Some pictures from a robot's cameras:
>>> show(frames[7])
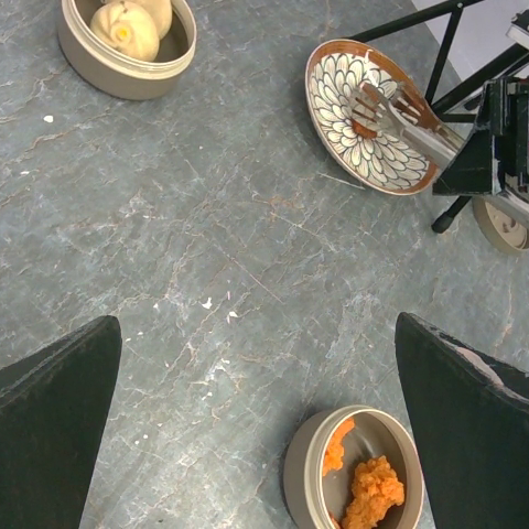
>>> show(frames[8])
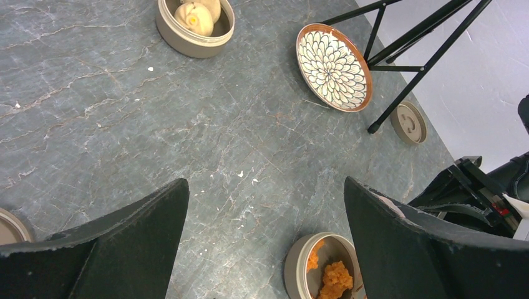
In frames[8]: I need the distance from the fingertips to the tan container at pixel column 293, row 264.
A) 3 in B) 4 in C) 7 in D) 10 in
D

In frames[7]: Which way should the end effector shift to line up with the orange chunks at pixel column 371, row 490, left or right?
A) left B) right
B

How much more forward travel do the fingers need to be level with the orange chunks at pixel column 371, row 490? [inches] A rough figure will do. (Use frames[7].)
1 in

